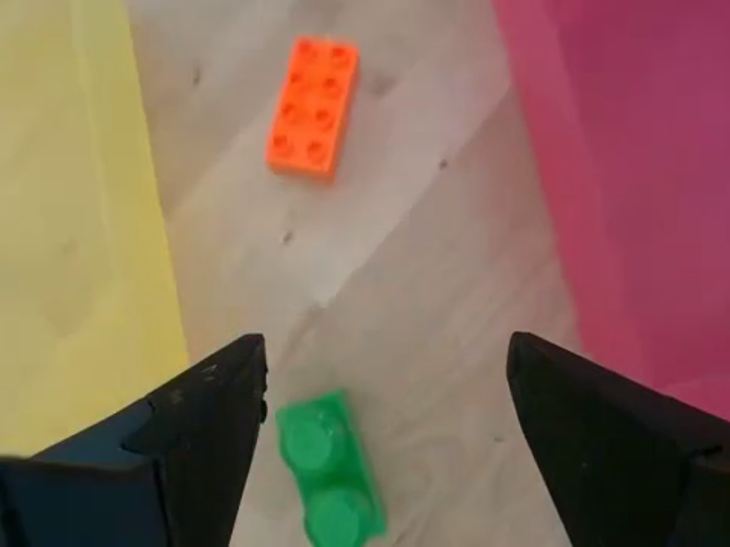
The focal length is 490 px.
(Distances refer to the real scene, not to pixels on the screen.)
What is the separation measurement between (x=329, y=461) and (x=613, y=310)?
14.4 centimetres

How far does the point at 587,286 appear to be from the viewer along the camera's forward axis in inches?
9.07

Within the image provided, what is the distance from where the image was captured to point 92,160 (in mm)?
254

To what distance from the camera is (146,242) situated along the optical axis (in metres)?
0.242

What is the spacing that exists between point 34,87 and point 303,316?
19.8 centimetres

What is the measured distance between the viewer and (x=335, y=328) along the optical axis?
0.235 metres

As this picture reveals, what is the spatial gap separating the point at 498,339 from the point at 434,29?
0.158m

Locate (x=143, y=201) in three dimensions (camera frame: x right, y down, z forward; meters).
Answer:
(-0.113, -0.037, 0.245)

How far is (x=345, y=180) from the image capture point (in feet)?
0.801

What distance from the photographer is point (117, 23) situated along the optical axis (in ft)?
0.817

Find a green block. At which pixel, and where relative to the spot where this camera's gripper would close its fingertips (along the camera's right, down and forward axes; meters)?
(329, 470), offset (-0.019, 0.059, 0.087)

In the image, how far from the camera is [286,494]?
0.225 m

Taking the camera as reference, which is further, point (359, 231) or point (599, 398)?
point (359, 231)

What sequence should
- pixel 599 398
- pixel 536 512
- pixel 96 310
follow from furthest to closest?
pixel 96 310 > pixel 536 512 > pixel 599 398

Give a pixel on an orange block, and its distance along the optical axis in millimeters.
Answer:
(314,125), 228 millimeters

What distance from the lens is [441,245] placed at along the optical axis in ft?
0.779

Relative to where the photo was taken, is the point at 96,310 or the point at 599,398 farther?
the point at 96,310

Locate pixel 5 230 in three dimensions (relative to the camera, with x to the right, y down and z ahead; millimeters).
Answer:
(-192, -23, 251)

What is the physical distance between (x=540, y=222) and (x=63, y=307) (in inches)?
9.50
